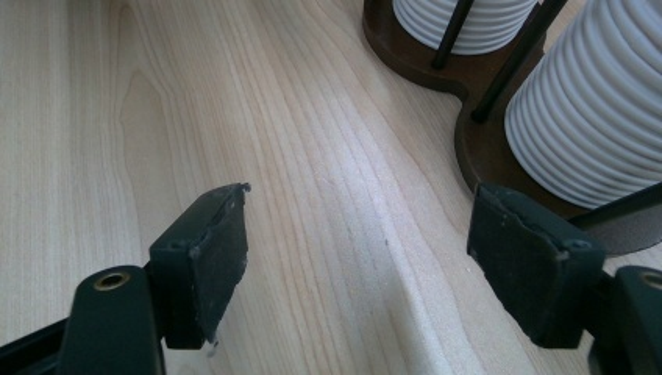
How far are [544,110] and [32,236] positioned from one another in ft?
0.749

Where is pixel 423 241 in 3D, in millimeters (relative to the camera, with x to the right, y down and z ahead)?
(42, 25, 154)

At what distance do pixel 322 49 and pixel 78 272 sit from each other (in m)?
0.168

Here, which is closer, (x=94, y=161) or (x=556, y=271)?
(x=556, y=271)

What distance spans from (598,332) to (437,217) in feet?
0.316

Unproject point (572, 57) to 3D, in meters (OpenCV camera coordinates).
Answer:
(0.087, -0.047, 0.121)

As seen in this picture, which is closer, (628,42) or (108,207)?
(628,42)

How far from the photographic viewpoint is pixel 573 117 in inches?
4.89

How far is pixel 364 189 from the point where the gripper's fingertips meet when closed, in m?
0.052

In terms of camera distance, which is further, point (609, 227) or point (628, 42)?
point (609, 227)

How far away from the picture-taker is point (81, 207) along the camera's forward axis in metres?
0.159

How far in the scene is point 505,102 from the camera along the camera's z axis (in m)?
0.171

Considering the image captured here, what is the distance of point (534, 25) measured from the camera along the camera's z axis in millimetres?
121

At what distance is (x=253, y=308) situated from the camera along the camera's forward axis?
14.1 centimetres

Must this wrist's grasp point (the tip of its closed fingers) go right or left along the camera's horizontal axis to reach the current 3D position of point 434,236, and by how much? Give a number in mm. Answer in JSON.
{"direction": "right", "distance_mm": 39}

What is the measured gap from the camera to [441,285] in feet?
0.478

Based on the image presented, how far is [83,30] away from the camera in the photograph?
20.6 centimetres

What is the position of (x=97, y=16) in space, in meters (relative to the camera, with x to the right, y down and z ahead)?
(-0.146, -0.107, 0.211)

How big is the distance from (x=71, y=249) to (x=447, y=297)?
0.166m

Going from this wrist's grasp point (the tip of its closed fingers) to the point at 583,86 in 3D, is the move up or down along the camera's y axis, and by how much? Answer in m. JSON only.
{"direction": "up", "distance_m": 0.042}

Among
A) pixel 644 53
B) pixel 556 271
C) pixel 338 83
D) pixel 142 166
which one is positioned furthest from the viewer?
pixel 338 83

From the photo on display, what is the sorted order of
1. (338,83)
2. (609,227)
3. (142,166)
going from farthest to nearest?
(338,83)
(142,166)
(609,227)

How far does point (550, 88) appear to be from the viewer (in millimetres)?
133

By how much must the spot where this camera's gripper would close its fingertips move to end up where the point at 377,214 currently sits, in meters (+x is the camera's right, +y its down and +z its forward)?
(0.013, 0.006, 0.046)

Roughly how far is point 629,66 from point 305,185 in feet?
0.411

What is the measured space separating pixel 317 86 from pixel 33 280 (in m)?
0.160

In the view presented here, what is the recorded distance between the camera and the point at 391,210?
6.29 inches
